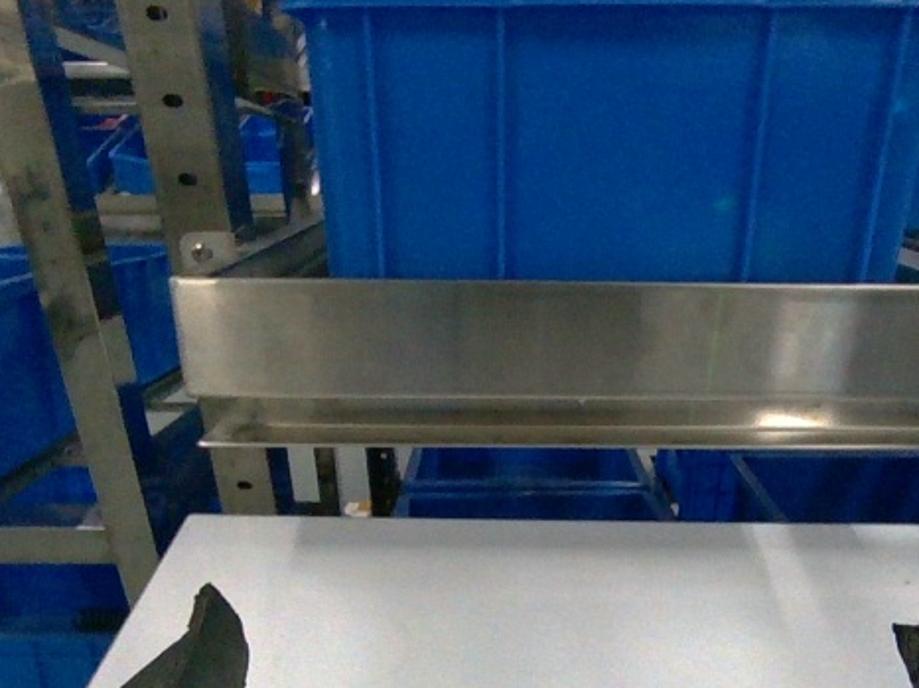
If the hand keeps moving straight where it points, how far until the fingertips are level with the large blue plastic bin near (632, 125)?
372 millimetres
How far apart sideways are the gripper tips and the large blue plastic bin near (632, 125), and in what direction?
57 millimetres right
